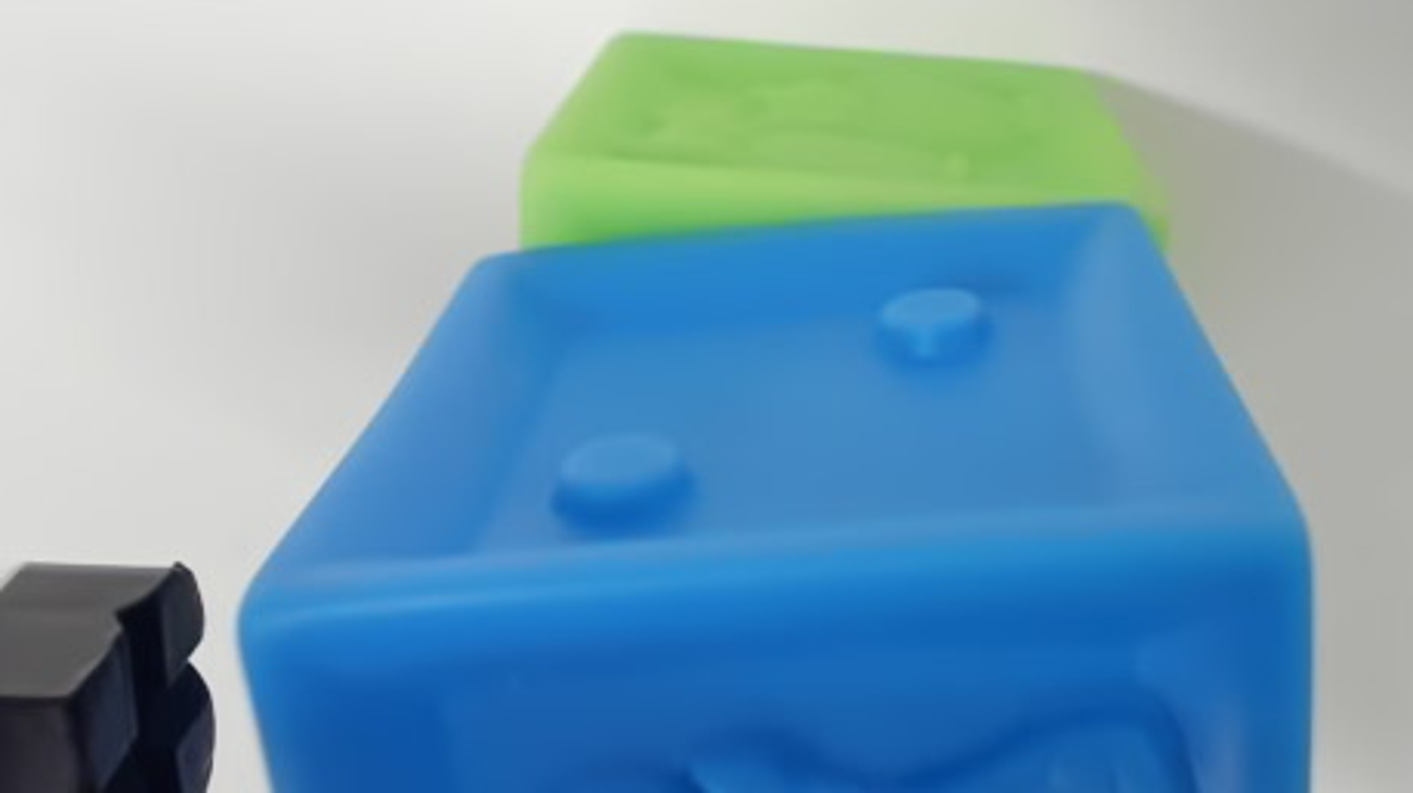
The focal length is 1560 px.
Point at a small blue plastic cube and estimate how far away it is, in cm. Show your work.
Location: (788, 584)
Endpoints: (263, 573), (1306, 573)
Span in the image = 1306 - 263 = 1043 px
Physical span ~ 5.3 cm
Distance from the camera = focal length * physical span / span in the image = 1560 * 5.3 / 1043 = 7.9 cm
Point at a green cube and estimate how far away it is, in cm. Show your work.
Location: (686, 137)
Endpoints: (537, 140), (1120, 135)
Span in the image = sqrt((1120 - 537)**2 + (140 - 135)**2) = 583 px
Physical span ~ 5.6 cm
Distance from the camera = focal length * physical span / span in the image = 1560 * 5.6 / 583 = 15.0 cm
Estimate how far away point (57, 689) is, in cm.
8.9
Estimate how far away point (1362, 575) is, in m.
0.195
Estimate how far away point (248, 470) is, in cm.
19.2
